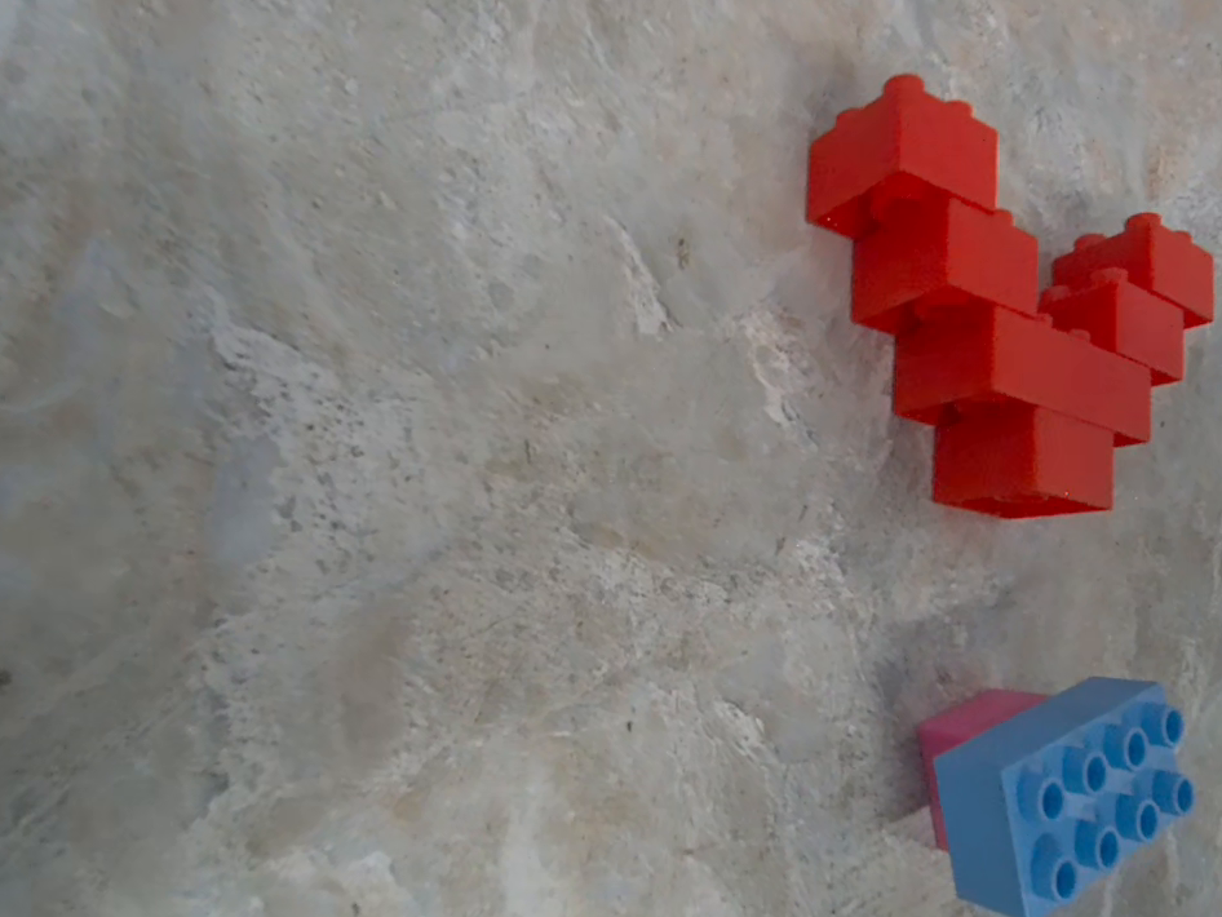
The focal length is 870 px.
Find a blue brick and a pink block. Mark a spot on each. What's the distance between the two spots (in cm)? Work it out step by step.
Blue brick: pixel (1067, 788), depth ~ 18.5 cm
Pink block: pixel (990, 708), depth ~ 21.3 cm
Offset across the image ~ 1.2 cm
Depth offset = 21.3 - 18.5 = 2.8 cm
Total distance = sqrt(offset across the image**2 + depth offset**2) = sqrt(1.2**2 + 2.8**2) = 3.0 cm
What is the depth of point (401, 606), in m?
0.149
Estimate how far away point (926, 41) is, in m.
0.228
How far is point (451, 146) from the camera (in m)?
0.159
